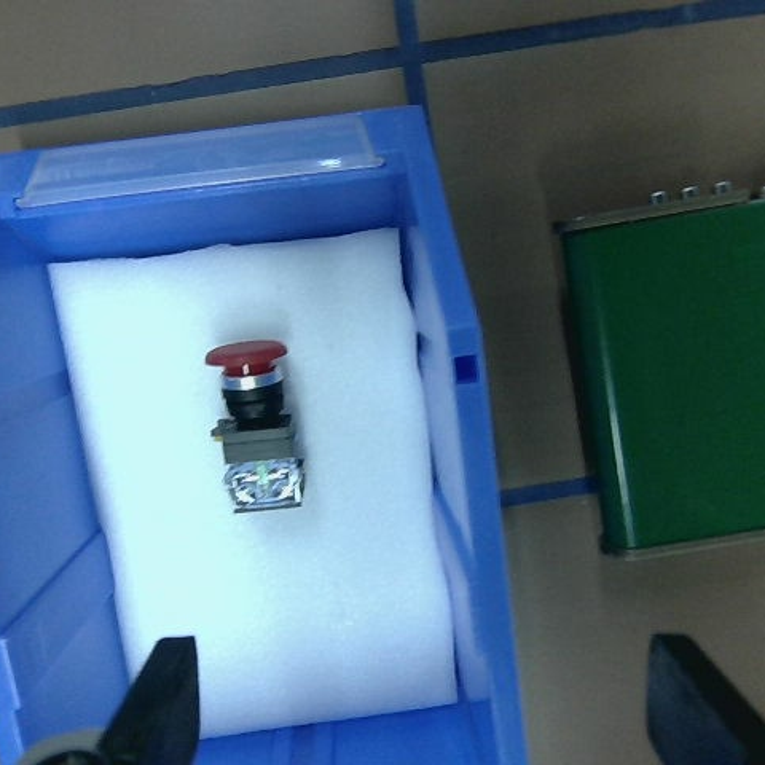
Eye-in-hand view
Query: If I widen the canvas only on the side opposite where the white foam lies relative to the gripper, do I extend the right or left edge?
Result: right
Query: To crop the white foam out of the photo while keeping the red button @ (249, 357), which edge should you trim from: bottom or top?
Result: bottom
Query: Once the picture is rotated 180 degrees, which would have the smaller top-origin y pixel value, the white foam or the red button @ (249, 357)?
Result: the white foam
